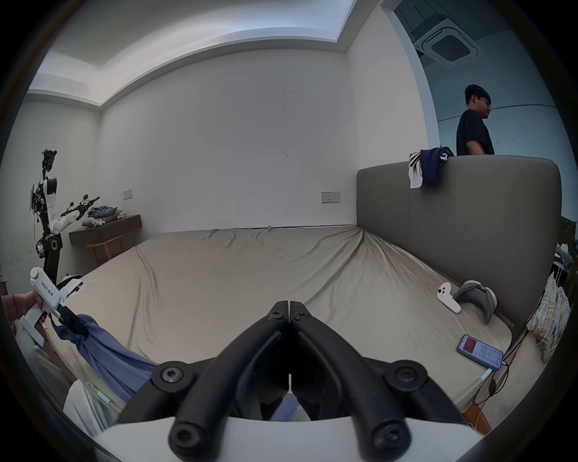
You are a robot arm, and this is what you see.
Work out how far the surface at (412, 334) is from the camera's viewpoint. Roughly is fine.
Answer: Depth: 12in.
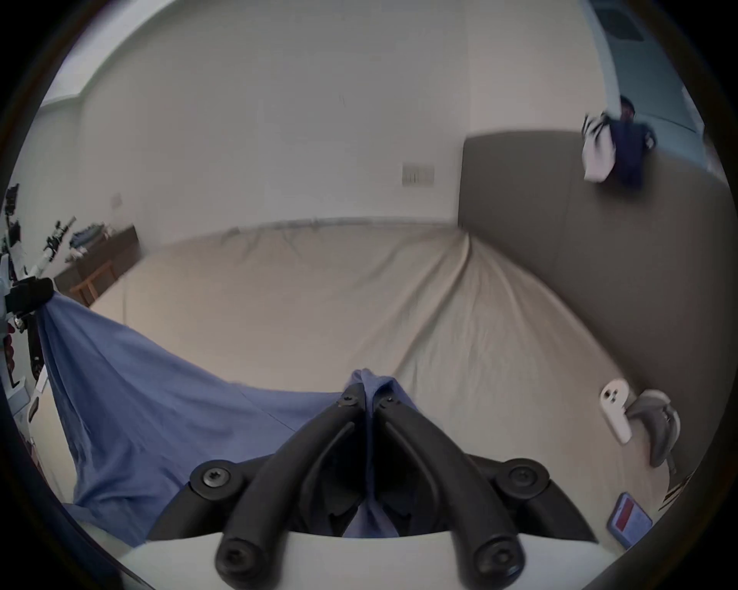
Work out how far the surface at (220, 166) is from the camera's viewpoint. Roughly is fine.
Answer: Depth: 36in.
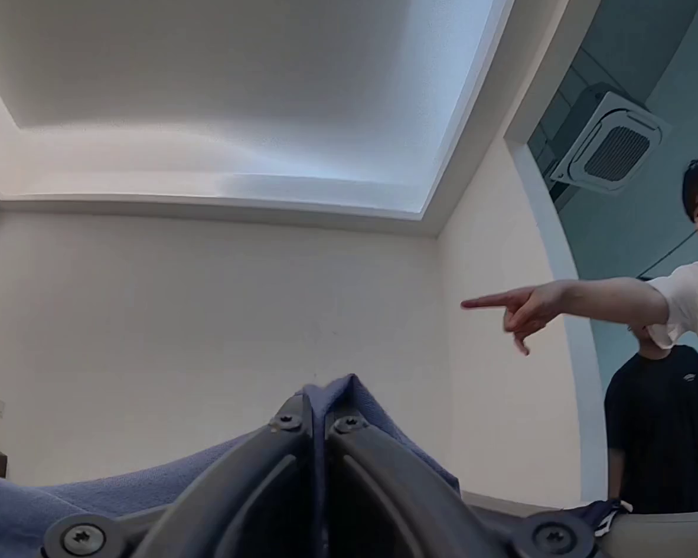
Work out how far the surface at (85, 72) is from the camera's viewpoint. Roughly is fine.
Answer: Depth: 42in.
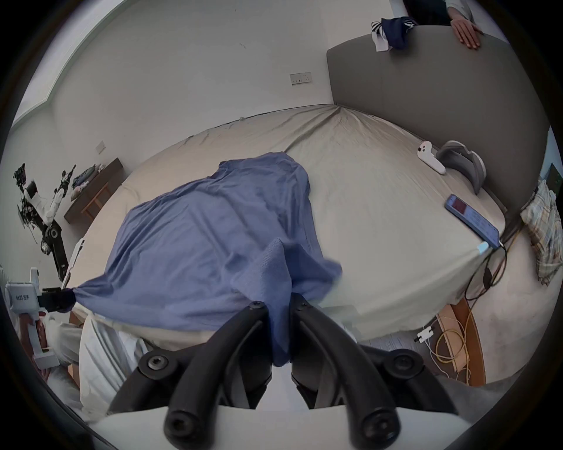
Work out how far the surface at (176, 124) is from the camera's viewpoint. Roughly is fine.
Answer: Depth: 43in.
